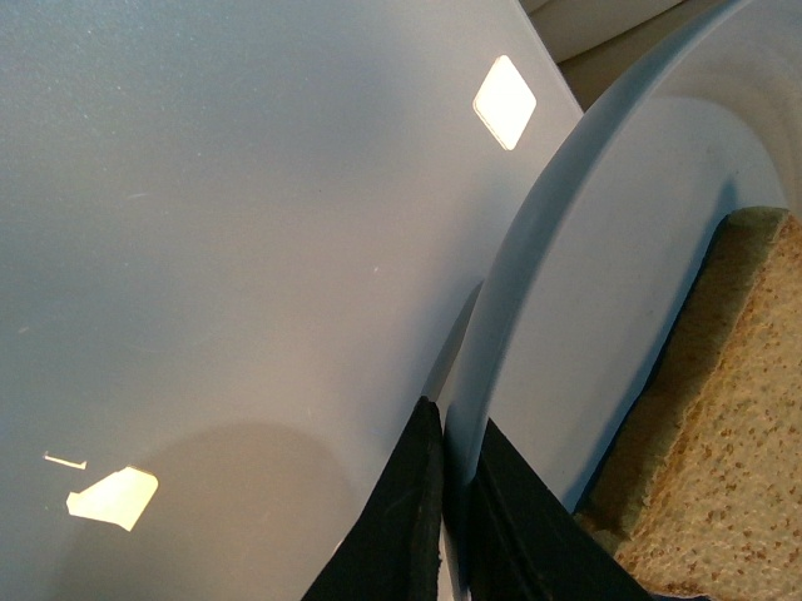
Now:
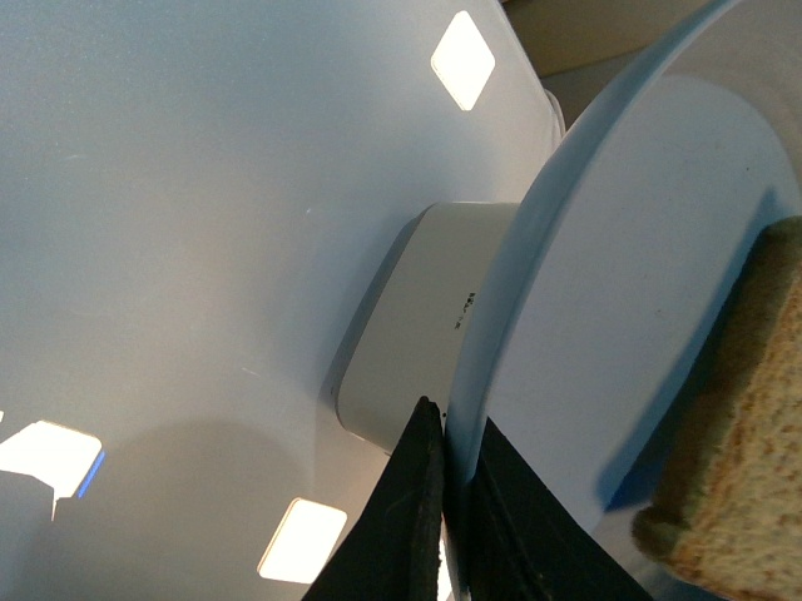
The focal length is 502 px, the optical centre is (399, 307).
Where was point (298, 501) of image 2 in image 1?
hidden
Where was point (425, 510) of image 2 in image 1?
on the gripper
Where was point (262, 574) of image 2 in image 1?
out of view
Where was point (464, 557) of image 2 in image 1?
on the gripper
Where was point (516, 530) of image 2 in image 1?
on the gripper
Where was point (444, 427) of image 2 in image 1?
on the gripper
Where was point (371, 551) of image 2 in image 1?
on the gripper
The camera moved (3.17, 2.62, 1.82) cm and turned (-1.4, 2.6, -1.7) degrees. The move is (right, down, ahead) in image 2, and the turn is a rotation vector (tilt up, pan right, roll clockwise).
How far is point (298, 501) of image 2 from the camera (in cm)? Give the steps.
Same point in image 1: hidden, so can't triangulate
Depth by eye ~ 45.1 cm
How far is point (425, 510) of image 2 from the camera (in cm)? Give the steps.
Same point in image 1: it moves with the camera, so can't triangulate
Depth by eye ~ 7.0 cm
